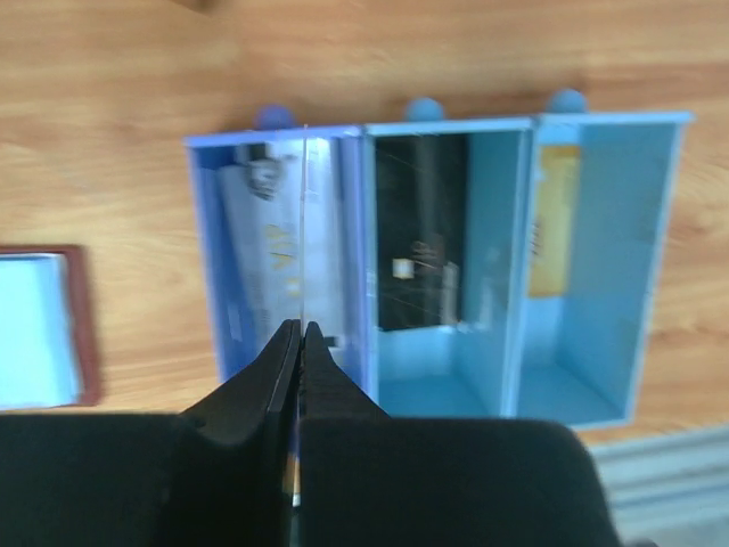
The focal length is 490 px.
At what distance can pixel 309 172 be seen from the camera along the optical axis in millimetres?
274

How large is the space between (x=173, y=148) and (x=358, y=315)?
139mm

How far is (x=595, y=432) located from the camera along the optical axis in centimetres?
38.1

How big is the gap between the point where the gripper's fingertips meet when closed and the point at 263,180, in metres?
0.144

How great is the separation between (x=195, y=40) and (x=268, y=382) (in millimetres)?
227

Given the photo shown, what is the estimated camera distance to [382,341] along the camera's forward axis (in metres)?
0.320

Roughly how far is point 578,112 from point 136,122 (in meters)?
0.233

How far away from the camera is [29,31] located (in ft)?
0.772

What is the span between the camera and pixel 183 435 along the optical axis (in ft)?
0.115

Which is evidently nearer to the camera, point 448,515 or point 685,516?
point 448,515

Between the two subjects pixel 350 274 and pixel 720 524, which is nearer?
pixel 350 274

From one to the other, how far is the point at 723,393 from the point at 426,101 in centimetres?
33.1

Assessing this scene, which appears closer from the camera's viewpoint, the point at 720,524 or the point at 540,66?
the point at 540,66

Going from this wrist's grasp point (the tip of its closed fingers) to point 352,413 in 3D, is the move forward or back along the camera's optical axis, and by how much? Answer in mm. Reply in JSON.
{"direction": "back", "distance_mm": 68}

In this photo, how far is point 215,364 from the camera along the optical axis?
309 mm

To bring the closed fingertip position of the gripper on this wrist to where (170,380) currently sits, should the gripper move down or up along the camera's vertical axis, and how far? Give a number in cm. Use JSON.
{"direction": "down", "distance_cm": 5.0}

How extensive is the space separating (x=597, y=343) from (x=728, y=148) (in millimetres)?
155

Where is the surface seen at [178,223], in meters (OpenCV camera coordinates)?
(-0.110, -0.029, 0.279)

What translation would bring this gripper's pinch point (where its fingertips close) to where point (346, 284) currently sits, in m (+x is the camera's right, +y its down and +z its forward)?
(0.009, -0.012, 0.145)

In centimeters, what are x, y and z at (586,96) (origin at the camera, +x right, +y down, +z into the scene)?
(13.1, -10.6, 30.3)

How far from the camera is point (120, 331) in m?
0.291

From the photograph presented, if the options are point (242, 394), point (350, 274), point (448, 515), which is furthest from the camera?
point (350, 274)

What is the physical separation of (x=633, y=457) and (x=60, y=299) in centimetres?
42.5

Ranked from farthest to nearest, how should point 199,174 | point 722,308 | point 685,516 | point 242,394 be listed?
point 685,516
point 722,308
point 199,174
point 242,394

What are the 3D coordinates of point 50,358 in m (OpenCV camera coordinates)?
(-0.188, 0.051, 0.276)

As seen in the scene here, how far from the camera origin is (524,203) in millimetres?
237

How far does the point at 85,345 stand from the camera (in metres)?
0.284
